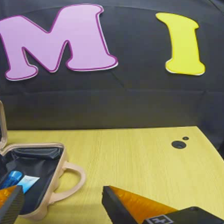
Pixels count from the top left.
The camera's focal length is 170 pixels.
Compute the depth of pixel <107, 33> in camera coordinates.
About 450 mm
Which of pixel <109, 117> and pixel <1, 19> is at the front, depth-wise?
Pixel <1, 19>
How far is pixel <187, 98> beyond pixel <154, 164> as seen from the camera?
About 121 mm
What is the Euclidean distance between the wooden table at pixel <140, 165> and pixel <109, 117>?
About 238 mm
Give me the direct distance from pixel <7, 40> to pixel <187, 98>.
About 670 mm
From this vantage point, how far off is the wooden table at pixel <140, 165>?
About 467 mm
